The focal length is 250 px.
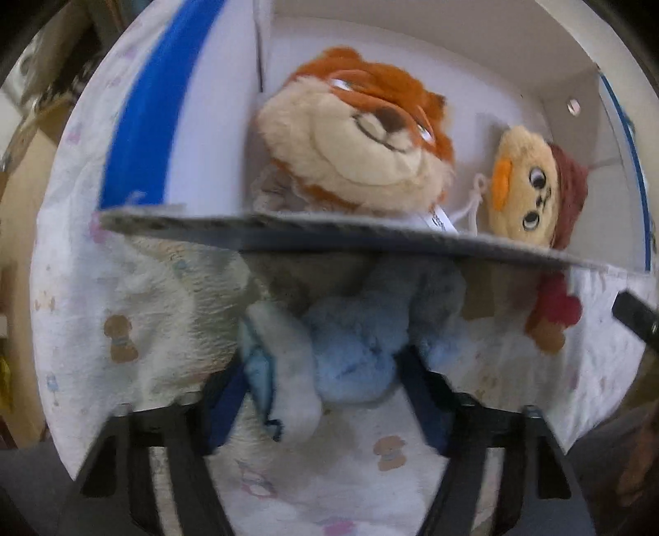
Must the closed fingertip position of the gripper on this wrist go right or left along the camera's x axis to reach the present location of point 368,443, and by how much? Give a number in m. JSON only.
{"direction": "right", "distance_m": 0.024}

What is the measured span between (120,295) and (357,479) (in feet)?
0.582

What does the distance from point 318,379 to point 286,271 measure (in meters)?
0.060

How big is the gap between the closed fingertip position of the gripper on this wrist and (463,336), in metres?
0.090

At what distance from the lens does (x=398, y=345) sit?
0.107 metres

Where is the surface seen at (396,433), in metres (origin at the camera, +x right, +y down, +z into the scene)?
(0.041, 0.090, 0.127)

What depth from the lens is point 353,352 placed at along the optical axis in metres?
0.098

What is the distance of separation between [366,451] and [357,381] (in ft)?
0.216

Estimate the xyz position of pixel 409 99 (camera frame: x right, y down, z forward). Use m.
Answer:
(0.043, -0.094, 0.102)

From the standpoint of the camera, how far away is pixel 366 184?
0.097 meters

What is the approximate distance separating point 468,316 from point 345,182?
117 mm

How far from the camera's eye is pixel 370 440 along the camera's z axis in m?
0.124

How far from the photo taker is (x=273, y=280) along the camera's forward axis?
0.129 meters

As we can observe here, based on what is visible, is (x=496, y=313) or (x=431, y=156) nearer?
(x=431, y=156)

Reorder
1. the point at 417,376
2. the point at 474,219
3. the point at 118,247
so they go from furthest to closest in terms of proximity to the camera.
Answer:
the point at 474,219, the point at 118,247, the point at 417,376

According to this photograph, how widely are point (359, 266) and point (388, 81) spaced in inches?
4.05

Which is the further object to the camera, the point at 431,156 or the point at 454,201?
the point at 454,201

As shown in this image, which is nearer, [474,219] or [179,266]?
[179,266]

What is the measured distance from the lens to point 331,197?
0.113 m

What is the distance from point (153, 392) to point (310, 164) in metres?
0.142

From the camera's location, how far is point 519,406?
14.3cm

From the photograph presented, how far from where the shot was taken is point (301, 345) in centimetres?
9.4

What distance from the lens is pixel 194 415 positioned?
0.218 feet

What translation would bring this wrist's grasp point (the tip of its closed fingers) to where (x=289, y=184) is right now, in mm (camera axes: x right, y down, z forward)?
(-20, -87, 1)

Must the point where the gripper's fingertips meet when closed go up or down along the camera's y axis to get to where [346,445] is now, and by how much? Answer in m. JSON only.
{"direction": "down", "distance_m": 0.058}

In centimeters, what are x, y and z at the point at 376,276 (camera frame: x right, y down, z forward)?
(2.4, -0.2, 11.9)

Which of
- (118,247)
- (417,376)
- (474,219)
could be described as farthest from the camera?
(474,219)
